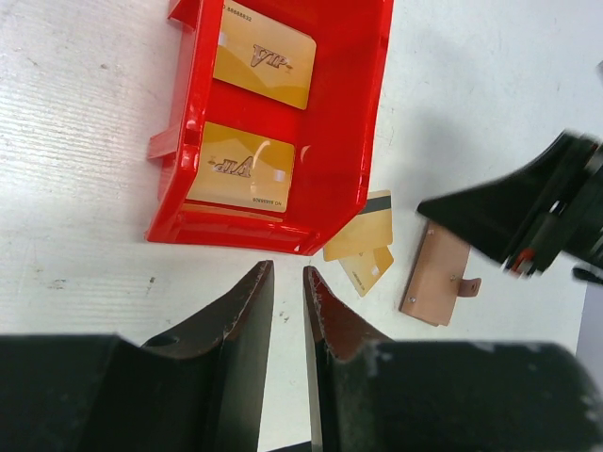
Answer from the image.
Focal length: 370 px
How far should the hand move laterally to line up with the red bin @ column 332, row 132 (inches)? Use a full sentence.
With respect to the gripper tips, the lateral displacement of the red bin @ column 332, row 132 is 1.0 in to the right.
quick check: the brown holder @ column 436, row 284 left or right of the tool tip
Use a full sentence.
To line up with the brown holder @ column 436, row 284, the gripper must shift right.
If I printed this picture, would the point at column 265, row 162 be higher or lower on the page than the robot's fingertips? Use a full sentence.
The point at column 265, row 162 is higher in the picture.
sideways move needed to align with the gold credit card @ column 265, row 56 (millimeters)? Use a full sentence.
The off-center distance of the gold credit card @ column 265, row 56 from the gripper centerline is 22 mm to the left.
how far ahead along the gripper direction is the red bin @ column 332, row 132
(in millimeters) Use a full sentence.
Along where the gripper points, the separation between its tips and the red bin @ column 332, row 132 is 136 mm.
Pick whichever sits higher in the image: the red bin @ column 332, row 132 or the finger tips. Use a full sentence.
In the image, the red bin @ column 332, row 132 appears higher than the finger tips.
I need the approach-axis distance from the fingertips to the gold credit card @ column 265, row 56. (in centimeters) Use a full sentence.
The gripper's remaining advance to be level with the gold credit card @ column 265, row 56 is 17.8 cm.
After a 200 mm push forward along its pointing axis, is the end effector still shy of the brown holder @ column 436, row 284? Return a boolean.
False
